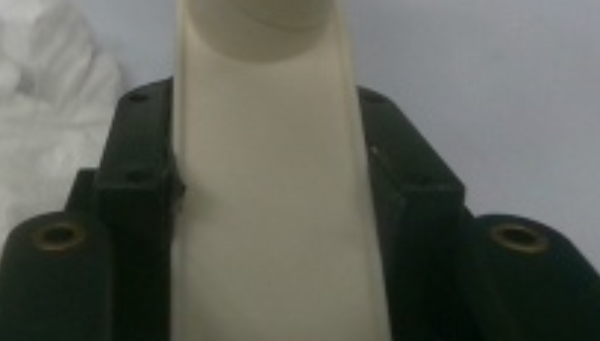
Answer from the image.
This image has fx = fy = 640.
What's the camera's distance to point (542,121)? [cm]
About 20.9 cm
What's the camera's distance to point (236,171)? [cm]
About 8.6 cm
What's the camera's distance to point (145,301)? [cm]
About 7.9 cm
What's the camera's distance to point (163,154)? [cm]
About 8.2 cm
